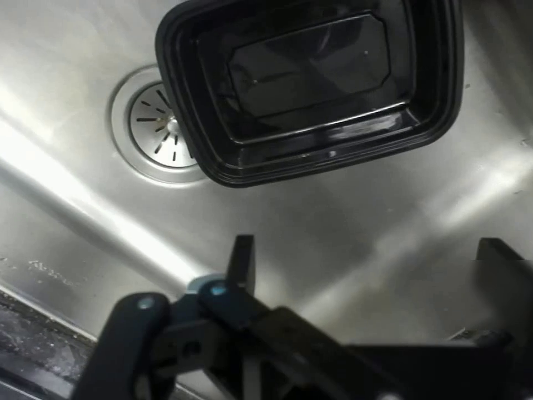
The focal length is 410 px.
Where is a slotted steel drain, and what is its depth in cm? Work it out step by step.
Pixel: (148, 136)
Opposite edges: (125, 81), (170, 182)
Apparent size = √((170 - 125)² + (182 - 81)²) = 111 px
Actual size ≈ 9.9 cm
Depth = focal length · actual size / apparent size = 410 · 9.9 / 111 = 36.6 cm
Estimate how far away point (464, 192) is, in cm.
41.2
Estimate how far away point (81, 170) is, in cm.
38.5
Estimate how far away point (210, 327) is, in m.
0.11
